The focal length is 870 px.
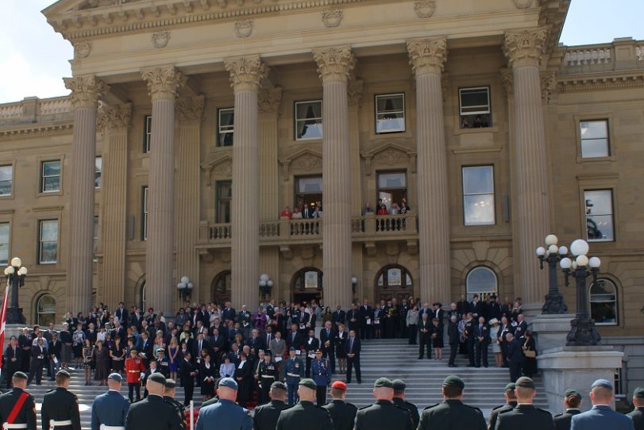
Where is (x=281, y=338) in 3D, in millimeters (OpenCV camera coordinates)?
(-1308, 3975, 28189)

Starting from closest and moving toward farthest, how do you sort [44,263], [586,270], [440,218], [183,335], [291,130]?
[586,270] → [183,335] → [440,218] → [291,130] → [44,263]

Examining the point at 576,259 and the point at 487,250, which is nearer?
the point at 576,259

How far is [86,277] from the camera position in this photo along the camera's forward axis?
35143 mm

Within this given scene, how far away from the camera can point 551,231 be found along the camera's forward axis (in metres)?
35.6

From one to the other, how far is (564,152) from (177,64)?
17.5 m

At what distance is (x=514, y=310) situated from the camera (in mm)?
28169

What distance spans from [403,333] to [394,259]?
6.06 meters

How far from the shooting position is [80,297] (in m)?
34.8

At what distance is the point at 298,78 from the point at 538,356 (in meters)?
18.9

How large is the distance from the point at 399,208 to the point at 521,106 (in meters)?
6.91

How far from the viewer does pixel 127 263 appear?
39.3m

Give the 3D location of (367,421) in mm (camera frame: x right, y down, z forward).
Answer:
(501, 2302, 9803)

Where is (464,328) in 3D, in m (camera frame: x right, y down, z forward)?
(4.36, 3.48, 27.03)

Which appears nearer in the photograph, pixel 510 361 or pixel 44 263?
pixel 510 361

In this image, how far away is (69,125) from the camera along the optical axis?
47782 millimetres

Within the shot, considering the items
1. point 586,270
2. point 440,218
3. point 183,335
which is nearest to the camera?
point 586,270

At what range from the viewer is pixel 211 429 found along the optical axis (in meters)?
10.1

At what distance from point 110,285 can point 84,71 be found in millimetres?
9539

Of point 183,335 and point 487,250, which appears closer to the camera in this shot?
point 183,335

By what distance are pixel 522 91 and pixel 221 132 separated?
1400 centimetres

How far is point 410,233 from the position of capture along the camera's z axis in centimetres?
3565

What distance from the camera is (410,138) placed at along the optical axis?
123 ft
